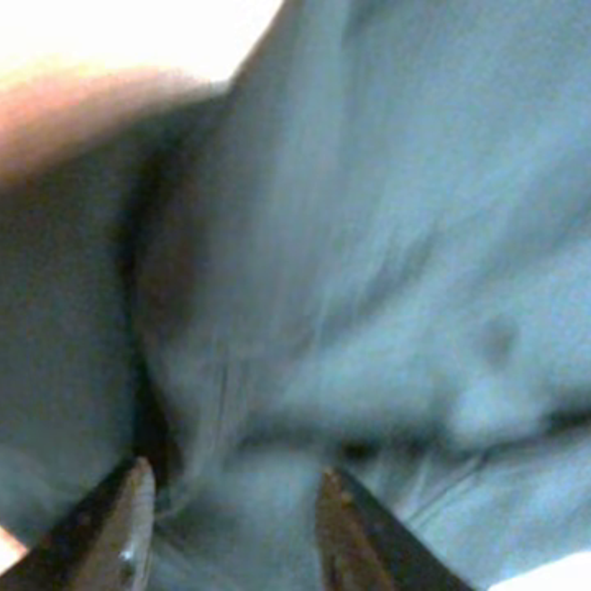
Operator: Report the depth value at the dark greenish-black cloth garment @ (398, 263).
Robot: About 17.2 cm.
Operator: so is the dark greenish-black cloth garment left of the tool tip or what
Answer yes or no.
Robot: no
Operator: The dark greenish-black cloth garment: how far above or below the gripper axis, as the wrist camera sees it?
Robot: Should be 0.6 cm up.
